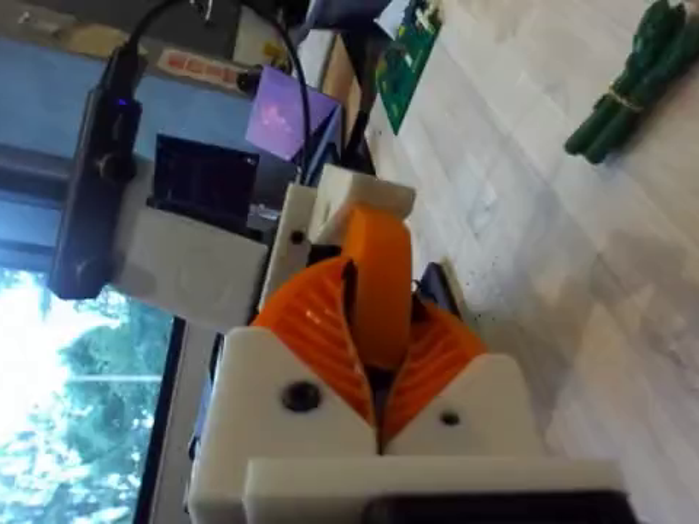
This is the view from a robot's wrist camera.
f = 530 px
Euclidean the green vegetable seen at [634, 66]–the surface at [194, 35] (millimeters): 5176
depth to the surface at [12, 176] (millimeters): 2923
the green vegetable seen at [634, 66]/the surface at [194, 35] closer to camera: green vegetable seen at [634, 66]
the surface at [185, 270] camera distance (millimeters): 326
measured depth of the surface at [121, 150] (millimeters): 322
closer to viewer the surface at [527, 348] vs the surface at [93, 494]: surface at [527, 348]
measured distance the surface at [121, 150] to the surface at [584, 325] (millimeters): 301
